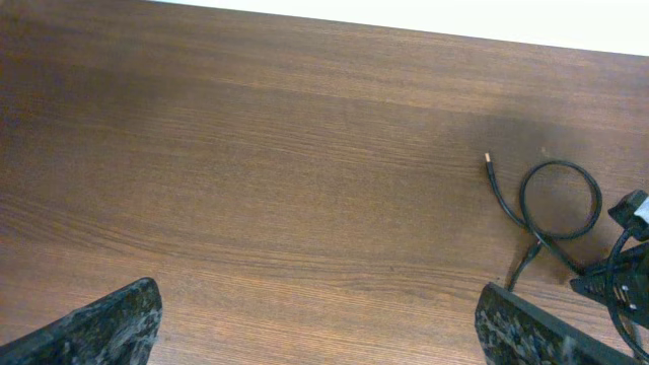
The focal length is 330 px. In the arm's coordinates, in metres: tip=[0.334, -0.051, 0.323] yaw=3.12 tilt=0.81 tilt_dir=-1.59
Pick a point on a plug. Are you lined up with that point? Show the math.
Plug: at (630, 213)
Going straight down, the gripper lands at: (324, 302)
Error right in the image ≈ 0.302 m
Error up in the image ≈ 0.085 m
Image right, in the arm's axes = (cos(yaw), sin(yaw)) = (cos(3.12), sin(3.12)) = (-1.000, 0.022)
Image up, in the arm's axes = (-sin(yaw), cos(yaw)) = (-0.022, -1.000)
Move = error right × image right + error up × image up = 0.302 × (-1.000, 0.022) + 0.085 × (-0.022, -1.000) = (-0.304, -0.078) m
New position = tip + move = (0.334, -0.051) + (-0.304, -0.078) = (0.030, -0.129) m
Distance to move = √((-0.304)² + (-0.078)²) = 0.314 m
Lined up (within 0.02 m)? 0.314 ≥ 0.02, so no
